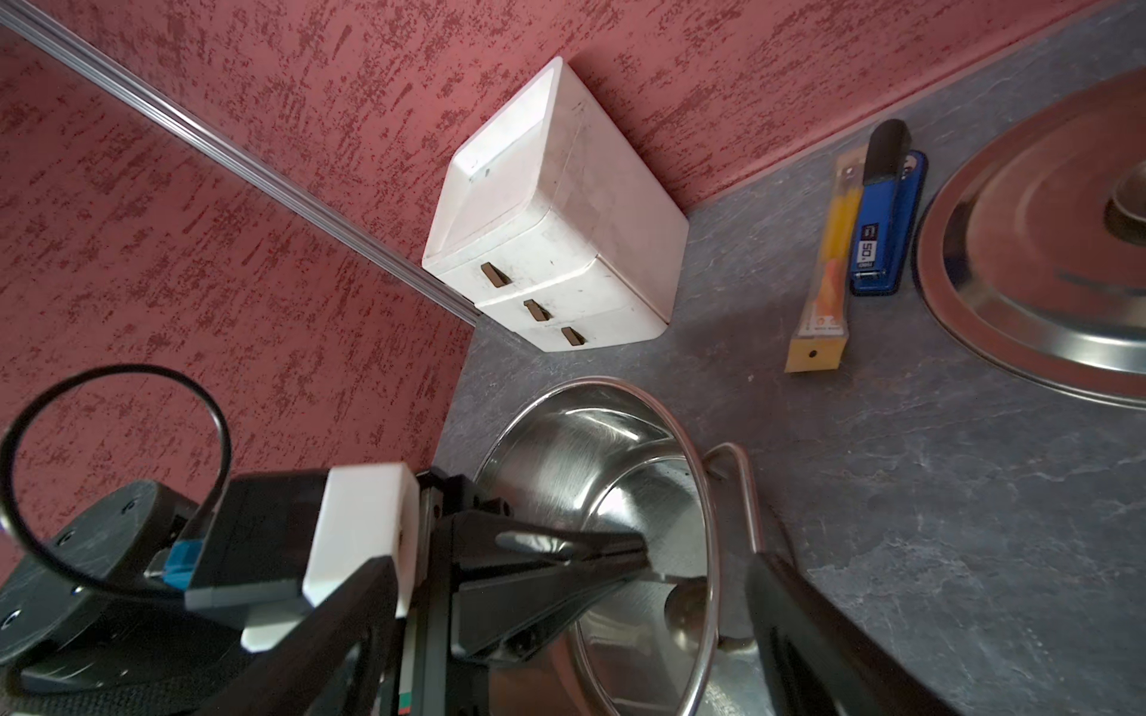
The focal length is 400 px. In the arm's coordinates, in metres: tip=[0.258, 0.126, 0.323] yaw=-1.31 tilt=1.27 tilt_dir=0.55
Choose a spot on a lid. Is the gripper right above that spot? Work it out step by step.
Lid: at (1032, 234)
Where the gripper would land: (884, 665)
Offset right in the image ≈ 0.206 m
Offset up in the image ≈ 0.236 m
Image right, in the arm's axes = (cos(yaw), sin(yaw)) = (cos(-1.31), sin(-1.31)) = (0.258, -0.966)
Image up, in the arm's axes = (-sin(yaw), cos(yaw)) = (0.966, 0.258)
Move = offset right × image right + offset up × image up = 0.206 × (0.258, -0.966) + 0.236 × (0.966, 0.258) = (0.281, -0.138) m
Goal = tip + move = (0.258, 0.126) + (0.281, -0.138) = (0.539, -0.012) m
Length of the move = √(0.281² + (-0.138)²) = 0.313 m
Lined up (within 0.02 m)? 0.313 ≥ 0.02, so no
